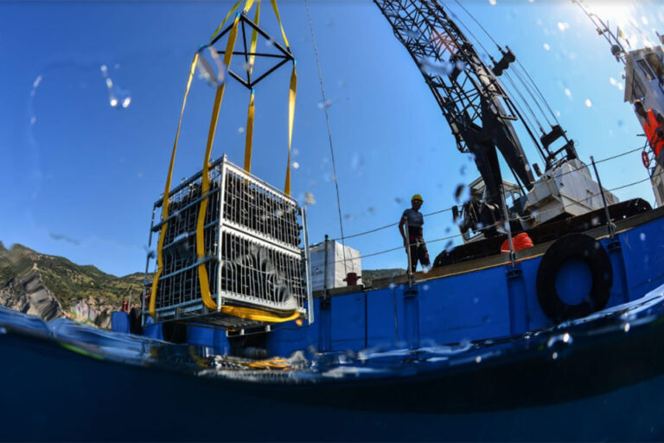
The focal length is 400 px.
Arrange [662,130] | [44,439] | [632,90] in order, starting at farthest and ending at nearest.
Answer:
[632,90] → [662,130] → [44,439]

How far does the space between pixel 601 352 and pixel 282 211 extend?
16.3 ft

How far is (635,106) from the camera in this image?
61.1 ft

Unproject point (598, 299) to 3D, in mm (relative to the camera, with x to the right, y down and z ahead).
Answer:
(3763, 1104, 5637)

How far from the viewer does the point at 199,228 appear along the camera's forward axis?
5.32m

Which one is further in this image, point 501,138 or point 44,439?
point 501,138

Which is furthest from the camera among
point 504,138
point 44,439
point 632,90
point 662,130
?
point 632,90

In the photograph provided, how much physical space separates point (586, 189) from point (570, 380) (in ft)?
29.4

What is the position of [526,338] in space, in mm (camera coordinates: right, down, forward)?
(2611, 1569, 5352)

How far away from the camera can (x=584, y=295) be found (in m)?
5.80

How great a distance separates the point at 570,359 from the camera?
5.32 meters

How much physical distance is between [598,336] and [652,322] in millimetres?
638

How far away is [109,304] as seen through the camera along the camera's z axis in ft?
25.6

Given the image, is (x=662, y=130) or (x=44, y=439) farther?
(x=662, y=130)

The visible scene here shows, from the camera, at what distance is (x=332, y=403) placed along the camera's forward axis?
228 inches

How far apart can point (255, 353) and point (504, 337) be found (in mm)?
4675

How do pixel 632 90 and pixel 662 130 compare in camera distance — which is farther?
pixel 632 90

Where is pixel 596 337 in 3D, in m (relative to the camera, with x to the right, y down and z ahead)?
(3.42, 1.49, 5.17)

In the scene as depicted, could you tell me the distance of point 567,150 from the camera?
1686cm

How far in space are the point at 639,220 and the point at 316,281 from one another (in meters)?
7.22

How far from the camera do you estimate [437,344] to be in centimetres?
646

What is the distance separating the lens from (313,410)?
5.95 m

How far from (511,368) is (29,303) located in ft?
20.3
